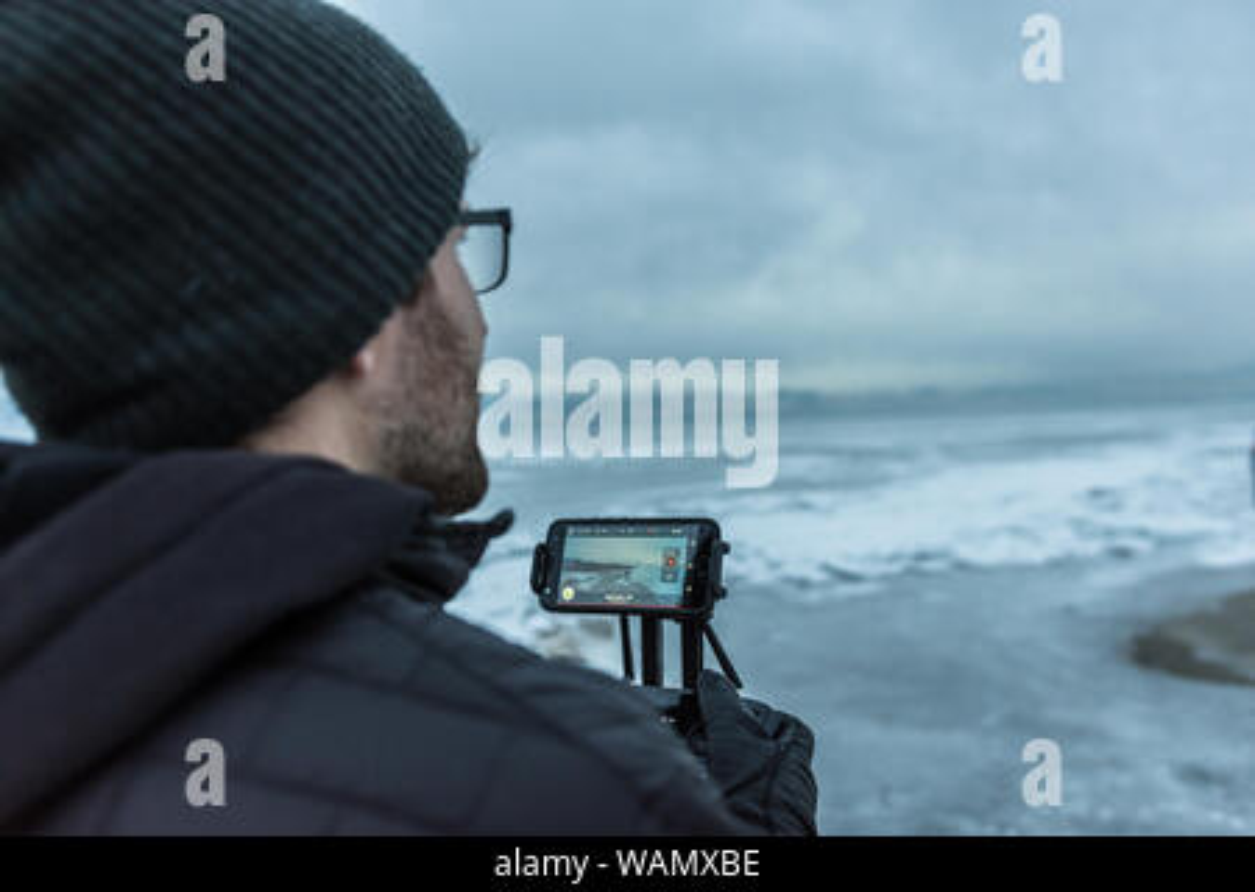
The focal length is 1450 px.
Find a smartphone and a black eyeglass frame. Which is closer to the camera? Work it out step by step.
Smartphone: pixel (631, 567), depth ≈ 119.7 cm
Black eyeglass frame: pixel (506, 235), depth ≈ 90.2 cm
Comparison: 90.2 < 119.7
Closer: black eyeglass frame
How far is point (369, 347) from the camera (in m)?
0.73
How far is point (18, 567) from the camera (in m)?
0.61
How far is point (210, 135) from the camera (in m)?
0.69
